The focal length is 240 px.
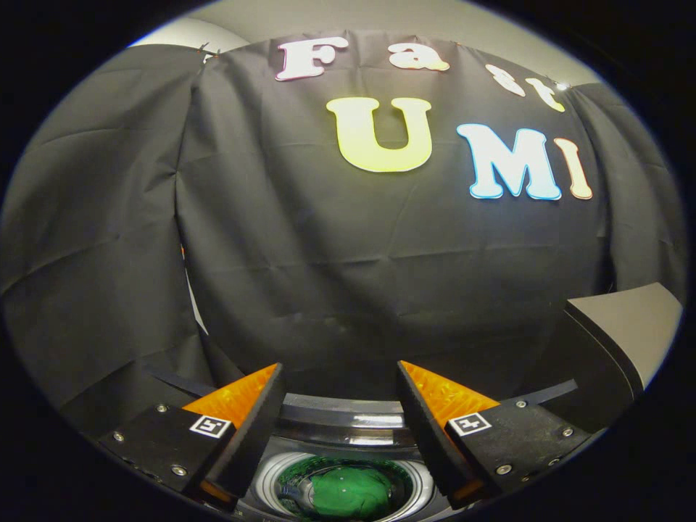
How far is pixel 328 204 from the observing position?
630 millimetres

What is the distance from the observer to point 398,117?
0.604 meters

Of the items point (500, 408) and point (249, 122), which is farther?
point (249, 122)

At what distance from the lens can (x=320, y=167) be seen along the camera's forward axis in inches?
24.23

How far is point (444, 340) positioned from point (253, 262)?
657 millimetres

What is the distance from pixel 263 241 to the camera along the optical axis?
0.612m

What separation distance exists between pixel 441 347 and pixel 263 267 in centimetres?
63.8

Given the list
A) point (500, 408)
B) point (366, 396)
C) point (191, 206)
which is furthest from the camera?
point (366, 396)

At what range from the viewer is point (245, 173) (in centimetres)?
57.0

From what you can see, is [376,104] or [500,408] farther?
[376,104]

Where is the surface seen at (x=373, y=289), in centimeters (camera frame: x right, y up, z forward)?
(7.2, -9.3, 67.2)

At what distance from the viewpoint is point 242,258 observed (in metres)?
0.601

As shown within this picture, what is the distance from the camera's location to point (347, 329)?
0.695 meters

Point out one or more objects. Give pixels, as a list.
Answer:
- washing machine [338,417]
- green garment [349,493]

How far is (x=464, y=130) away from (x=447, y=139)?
81 mm

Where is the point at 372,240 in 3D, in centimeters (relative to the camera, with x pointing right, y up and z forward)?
(6.7, 6.6, 65.3)

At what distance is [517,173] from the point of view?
58.5 cm

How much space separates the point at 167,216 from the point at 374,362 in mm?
806
